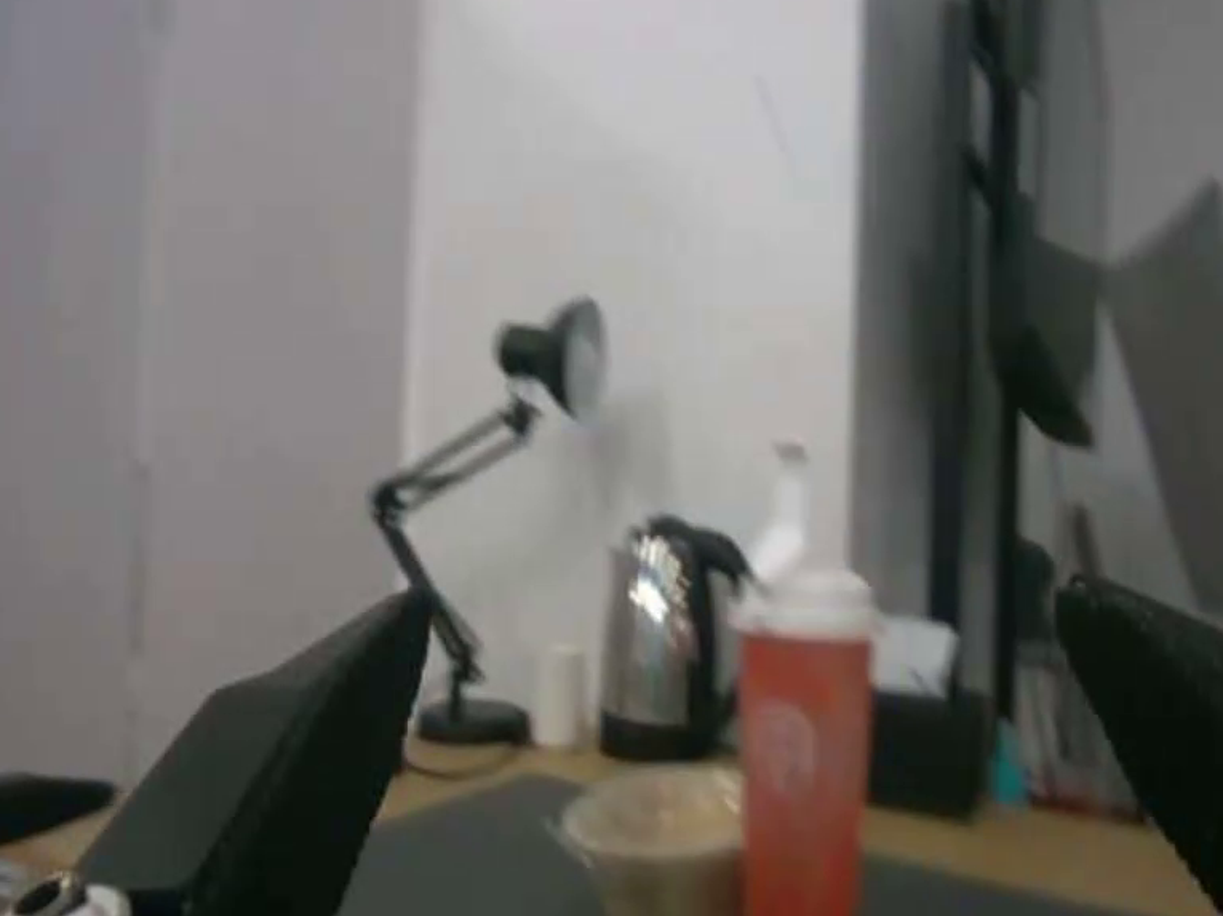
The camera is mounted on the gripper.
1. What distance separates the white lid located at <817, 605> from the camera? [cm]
Roughly 40.8 centimeters.
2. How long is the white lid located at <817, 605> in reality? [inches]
Best guess, 2.8 inches.
